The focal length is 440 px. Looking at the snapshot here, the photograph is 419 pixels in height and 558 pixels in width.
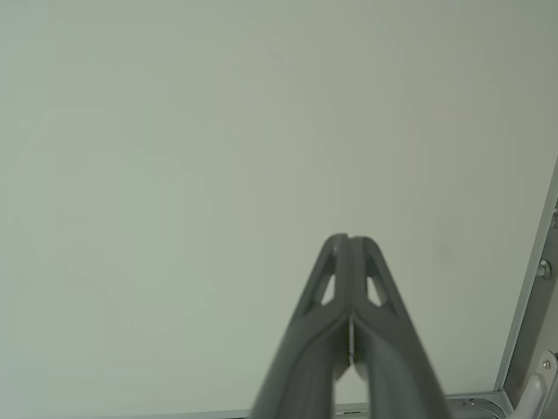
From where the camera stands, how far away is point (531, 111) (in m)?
0.617

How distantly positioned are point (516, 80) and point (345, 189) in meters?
0.297

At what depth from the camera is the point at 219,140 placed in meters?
0.663

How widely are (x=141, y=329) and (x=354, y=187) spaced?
45.9 cm

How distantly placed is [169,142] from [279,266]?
10.56 inches

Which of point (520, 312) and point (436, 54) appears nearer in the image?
point (436, 54)

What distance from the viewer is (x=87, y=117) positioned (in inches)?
25.50

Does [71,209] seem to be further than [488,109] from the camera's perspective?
Yes

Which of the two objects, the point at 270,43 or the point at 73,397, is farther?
the point at 73,397

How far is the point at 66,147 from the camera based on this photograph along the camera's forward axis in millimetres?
667

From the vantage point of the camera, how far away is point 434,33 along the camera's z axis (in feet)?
1.897

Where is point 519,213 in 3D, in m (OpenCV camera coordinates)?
(0.404, 0.007, 0.695)

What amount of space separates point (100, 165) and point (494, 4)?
23.55 inches

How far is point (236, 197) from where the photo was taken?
0.702 metres

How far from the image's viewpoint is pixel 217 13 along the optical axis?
0.585 m

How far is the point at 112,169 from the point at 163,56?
18.5 cm

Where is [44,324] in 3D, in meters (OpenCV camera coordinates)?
(-0.405, 0.200, 0.815)

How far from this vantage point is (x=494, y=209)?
0.694 metres

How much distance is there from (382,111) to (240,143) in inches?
8.43

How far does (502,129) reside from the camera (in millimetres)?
631

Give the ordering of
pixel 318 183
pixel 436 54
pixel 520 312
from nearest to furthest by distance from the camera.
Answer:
pixel 436 54 < pixel 318 183 < pixel 520 312

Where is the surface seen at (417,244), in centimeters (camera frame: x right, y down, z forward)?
(23.7, 6.0, 72.9)

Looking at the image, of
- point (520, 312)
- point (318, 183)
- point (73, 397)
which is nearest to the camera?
point (318, 183)
